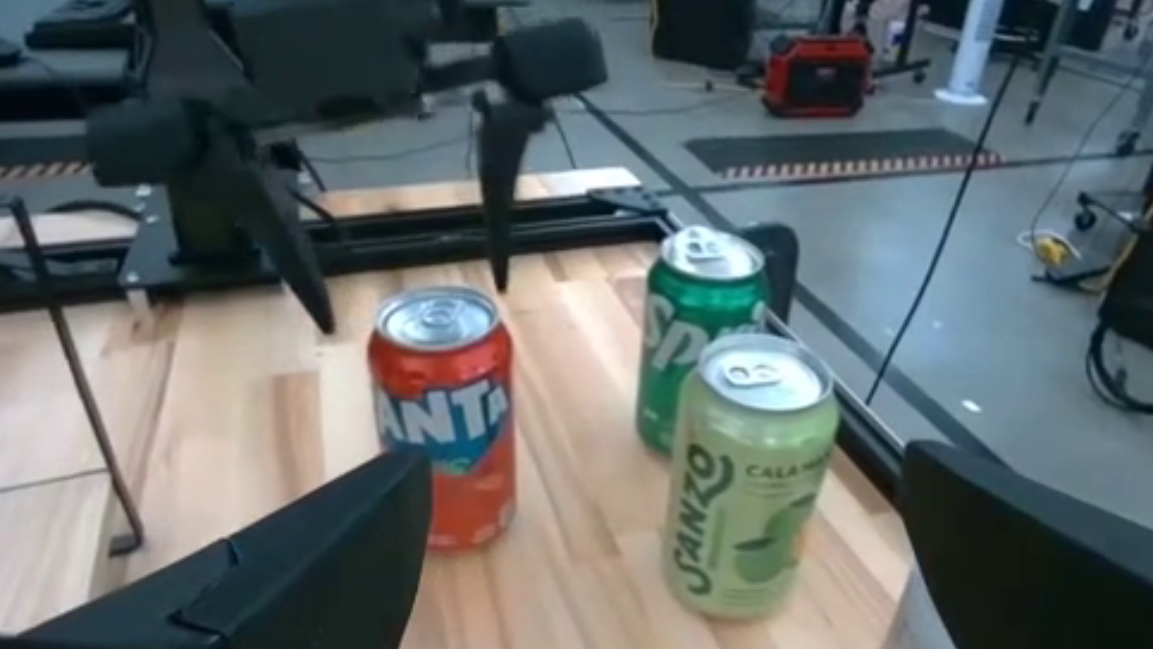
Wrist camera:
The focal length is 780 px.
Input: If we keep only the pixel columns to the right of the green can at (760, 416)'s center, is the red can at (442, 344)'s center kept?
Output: no
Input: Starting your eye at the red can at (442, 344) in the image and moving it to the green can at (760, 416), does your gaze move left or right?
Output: right
